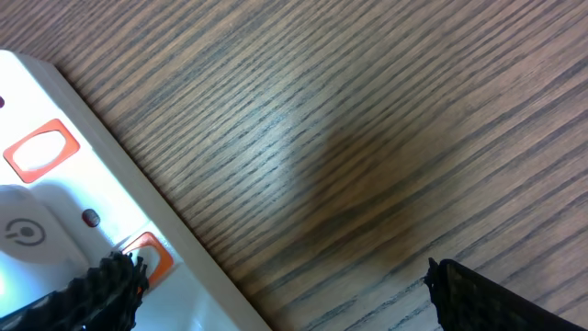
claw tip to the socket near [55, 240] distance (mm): 72
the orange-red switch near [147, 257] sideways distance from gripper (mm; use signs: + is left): 52
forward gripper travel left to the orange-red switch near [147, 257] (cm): 1.1
